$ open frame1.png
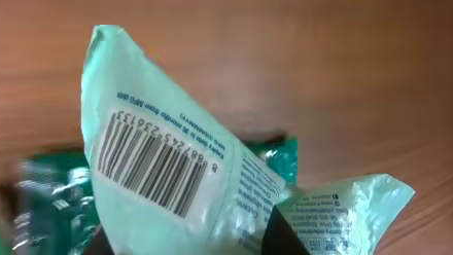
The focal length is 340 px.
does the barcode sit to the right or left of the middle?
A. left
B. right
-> A. left
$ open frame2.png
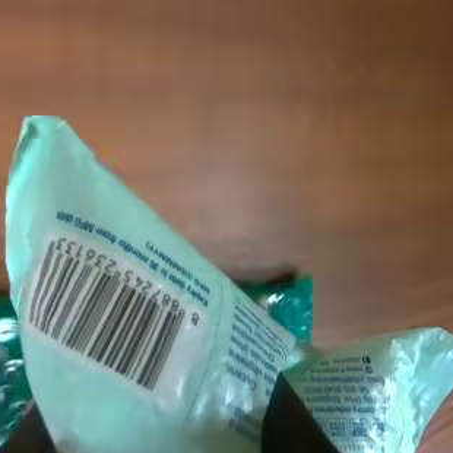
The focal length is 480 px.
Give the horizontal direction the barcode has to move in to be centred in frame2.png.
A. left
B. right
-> B. right
